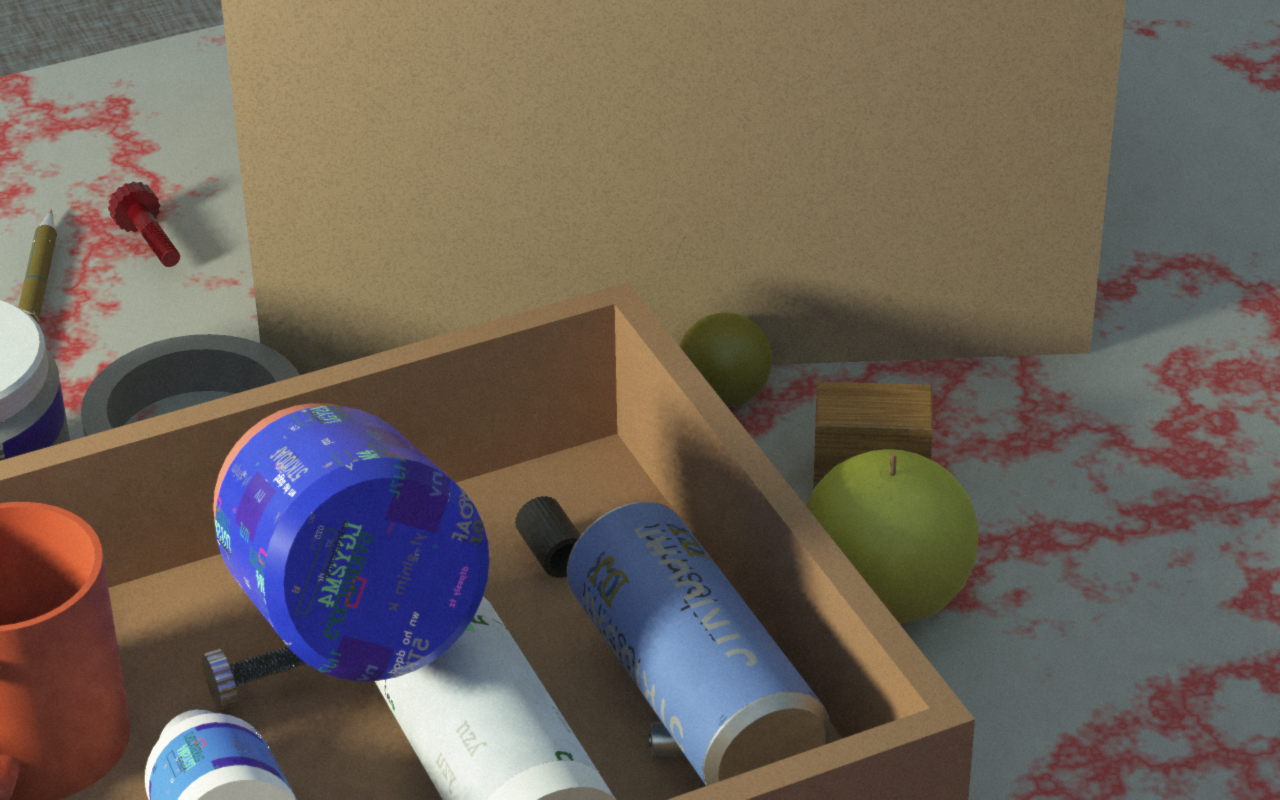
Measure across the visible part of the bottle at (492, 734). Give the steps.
Physical size: about 5.4 cm
Opposite edges: (429, 775), (550, 698)
Apparent size = sqrt((550 - 429)^2 + (775 - 698)^2) = 143 px
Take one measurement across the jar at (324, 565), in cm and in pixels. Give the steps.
Physical size: about 8.3 cm
Opposite edges: (271, 625), (424, 455)
Apparent size = sqrt((424 - 271)^2 + (625 - 455)^2) = 229 px
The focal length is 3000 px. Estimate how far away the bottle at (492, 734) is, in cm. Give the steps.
Distance = focal length * physical size / apparent size = 3000 * 5.4 / 143 = 113.3 cm
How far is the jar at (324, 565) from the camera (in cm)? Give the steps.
Distance = focal length * physical size / apparent size = 3000 * 8.3 / 229 = 108.7 cm
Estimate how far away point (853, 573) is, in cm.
115.3
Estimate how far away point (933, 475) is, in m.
1.215
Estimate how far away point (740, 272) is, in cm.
134.6
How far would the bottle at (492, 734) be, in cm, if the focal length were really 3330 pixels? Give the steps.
Distance = focal length * physical size / apparent size = 3330 * 5.4 / 143 = 125.7 cm
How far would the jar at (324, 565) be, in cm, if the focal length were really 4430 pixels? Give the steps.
Distance = focal length * physical size / apparent size = 4430 * 8.3 / 229 = 160.6 cm
